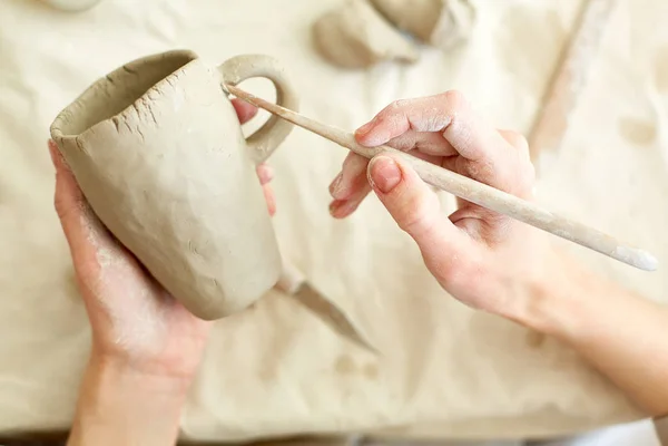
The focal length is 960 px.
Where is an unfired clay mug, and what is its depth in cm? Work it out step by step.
Position in the image: (180, 173)
Edges: (129, 64), (241, 309)
Size in pixels = √((241 − 129)² + (309 − 64)²) = 269 px
Real size ≈ 11.7 cm
Depth = focal length × real size / size in pixels = 960 × 11.7 / 269 = 41.8 cm
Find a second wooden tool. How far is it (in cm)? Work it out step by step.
Position in the image: (471, 188)
Edges: (224, 85), (655, 265)
Size in pixels = √((655 − 224)² + (265 − 85)²) = 467 px
Real size ≈ 19.2 cm
Depth = focal length × real size / size in pixels = 960 × 19.2 / 467 = 39.5 cm
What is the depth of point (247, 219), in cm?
44.1
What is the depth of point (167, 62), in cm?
43.7
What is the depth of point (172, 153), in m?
0.401
